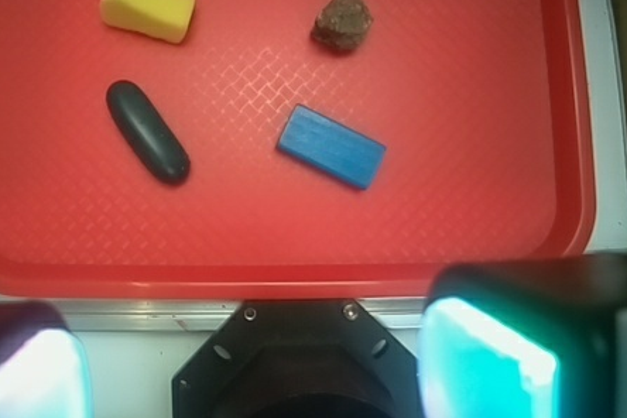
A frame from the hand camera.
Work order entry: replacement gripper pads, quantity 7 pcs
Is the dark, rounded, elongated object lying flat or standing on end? Lying flat
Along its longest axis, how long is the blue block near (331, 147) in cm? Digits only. 6.0
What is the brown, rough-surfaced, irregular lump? Something like a small rock
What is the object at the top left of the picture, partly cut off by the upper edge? It is a yellow block-like piece with smooth sides.
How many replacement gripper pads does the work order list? The work order lists 7 pcs of replacement gripper pads.
